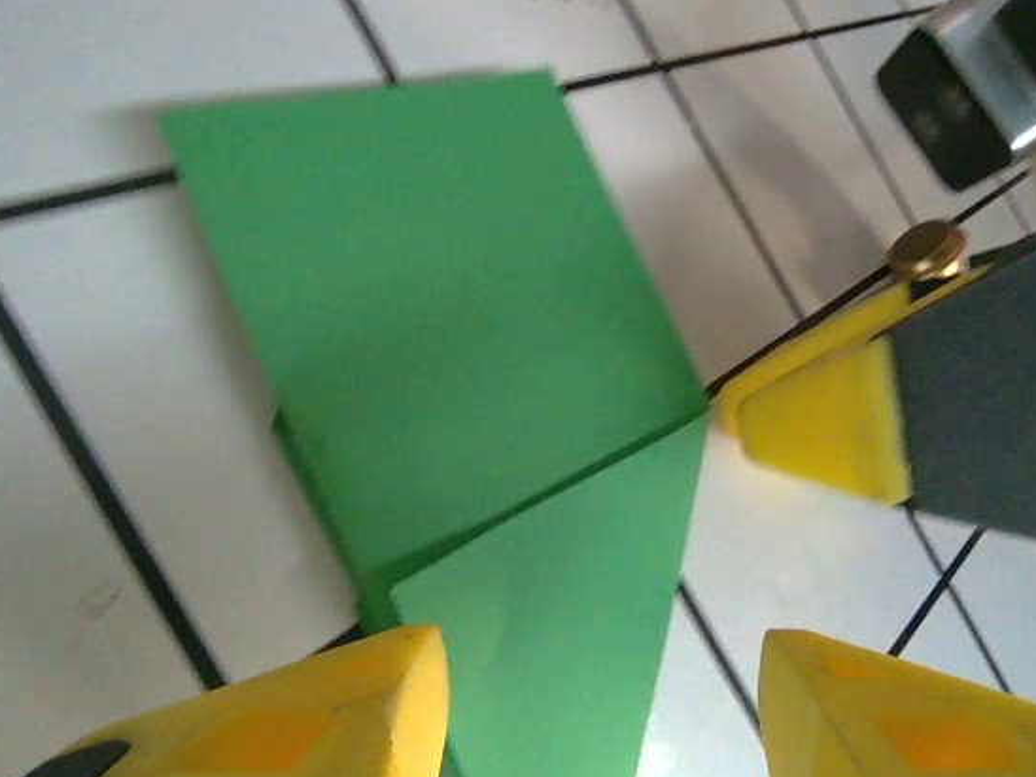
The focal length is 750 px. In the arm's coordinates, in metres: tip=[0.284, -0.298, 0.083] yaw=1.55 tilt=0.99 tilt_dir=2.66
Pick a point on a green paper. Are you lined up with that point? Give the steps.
Green paper: pixel (549, 607)
Going straight down, the gripper lands at: (397, 678)
Offset right in the picture ~ 0.030 m
Offset up in the picture ~ 0.015 m
Picture right, in the arm's axes = (cos(yaw), sin(yaw)) = (cos(1.55), sin(1.55)) = (0.021, 1.000)
Picture up, in the arm's axes = (-sin(yaw), cos(yaw)) = (-1.000, 0.021)
Move = offset right * picture right + offset up * picture up = 0.030 * (0.021, 1.000) + 0.015 * (-1.000, 0.021) = (-0.014, 0.030) m
Goal = tip + move = (0.284, -0.298) + (-0.014, 0.030) = (0.270, -0.268) m
Length of the move = sqrt((-0.014)**2 + 0.030**2) = 0.033 m
Lined up (within 0.02 m)? 0.033 >= 0.02, so no
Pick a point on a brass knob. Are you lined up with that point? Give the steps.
Brass knob: pixel (931, 252)
Going straight down, the gripper lands at: (397, 678)
Offset right in the picture ~ 0.177 m
Offset up in the picture ~ 0.148 m
Picture right, in the arm's axes = (cos(yaw), sin(yaw)) = (cos(1.55), sin(1.55)) = (0.021, 1.000)
Picture up, in the arm's axes = (-sin(yaw), cos(yaw)) = (-1.000, 0.021)
Move = offset right * picture right + offset up * picture up = 0.177 * (0.021, 1.000) + 0.148 * (-1.000, 0.021) = (-0.144, 0.180) m
Goal = tip + move = (0.284, -0.298) + (-0.144, 0.180) = (0.140, -0.118) m
Length of the move = sqrt((-0.144)**2 + 0.180**2) = 0.231 m
Lined up (within 0.02 m)? 0.231 >= 0.02, so no
